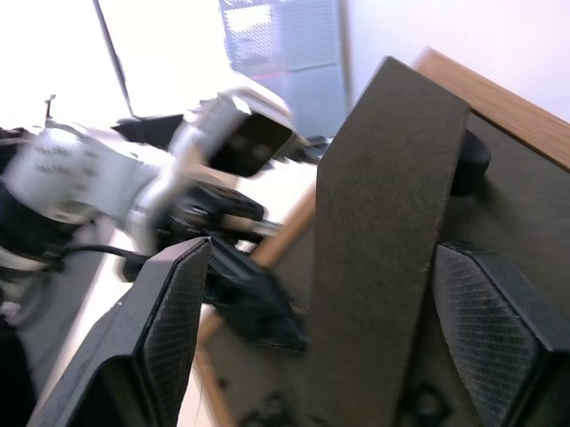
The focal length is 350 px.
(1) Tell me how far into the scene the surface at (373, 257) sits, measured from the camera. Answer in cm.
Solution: 10.9
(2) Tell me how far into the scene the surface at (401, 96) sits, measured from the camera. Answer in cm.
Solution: 11.1
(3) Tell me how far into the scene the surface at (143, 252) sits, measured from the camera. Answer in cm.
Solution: 19.7
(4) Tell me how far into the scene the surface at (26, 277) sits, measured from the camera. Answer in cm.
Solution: 27.1
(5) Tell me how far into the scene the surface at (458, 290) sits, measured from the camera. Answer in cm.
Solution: 8.3
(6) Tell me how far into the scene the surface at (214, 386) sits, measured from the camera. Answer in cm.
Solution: 17.7
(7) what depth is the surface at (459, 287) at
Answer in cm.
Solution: 8.4
